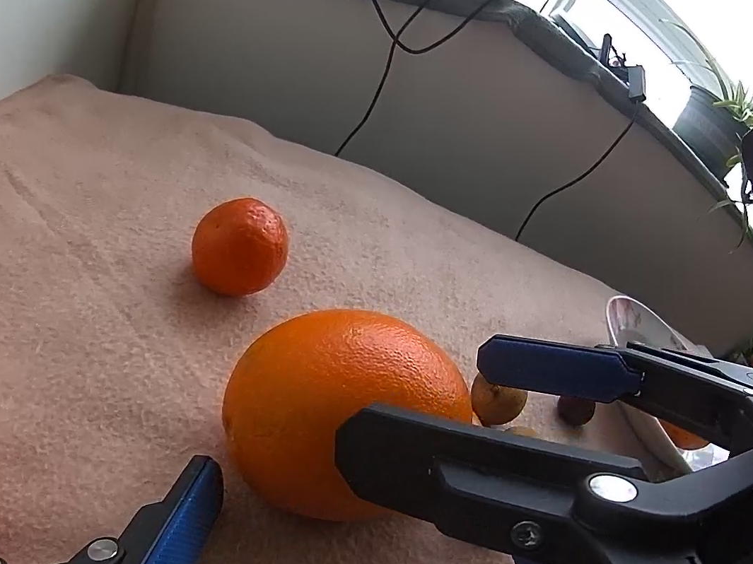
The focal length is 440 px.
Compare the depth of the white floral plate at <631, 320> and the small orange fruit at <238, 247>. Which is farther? The white floral plate lies farther out.
